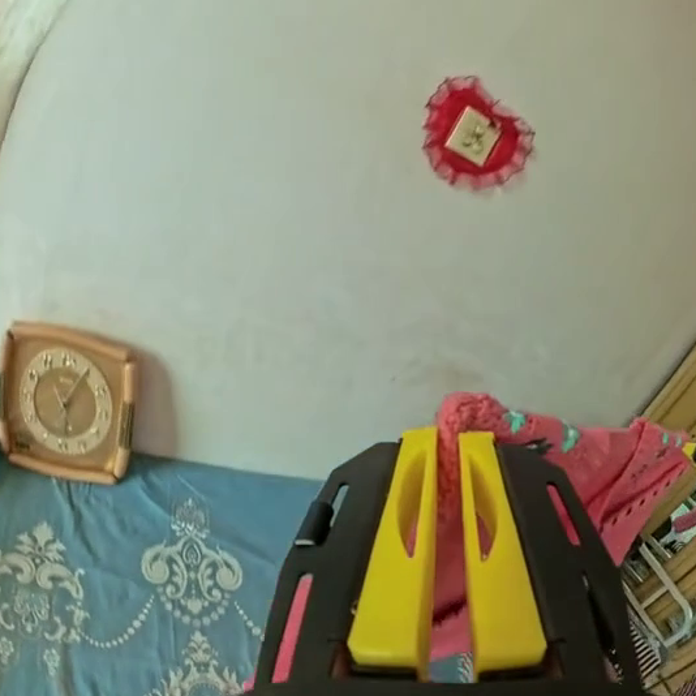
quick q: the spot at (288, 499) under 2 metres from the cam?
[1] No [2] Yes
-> 2
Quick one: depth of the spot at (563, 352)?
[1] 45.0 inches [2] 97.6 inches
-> 1
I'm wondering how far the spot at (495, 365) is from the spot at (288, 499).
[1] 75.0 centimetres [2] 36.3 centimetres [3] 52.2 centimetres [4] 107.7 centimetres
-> 1
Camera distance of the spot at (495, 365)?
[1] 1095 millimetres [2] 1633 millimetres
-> 1
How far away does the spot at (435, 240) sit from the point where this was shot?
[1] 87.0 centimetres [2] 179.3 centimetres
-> 1
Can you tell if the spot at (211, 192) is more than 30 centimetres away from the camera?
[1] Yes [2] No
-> 1
